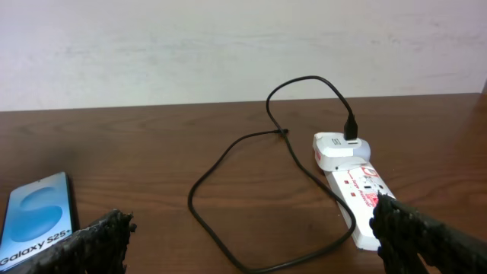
Would pulling the phone toward the white adapter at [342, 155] mean dragging it to the right in the image?

Yes.

From the camera's view, which side of the white adapter should I push, left or right, to slide it away from the phone?

Left.

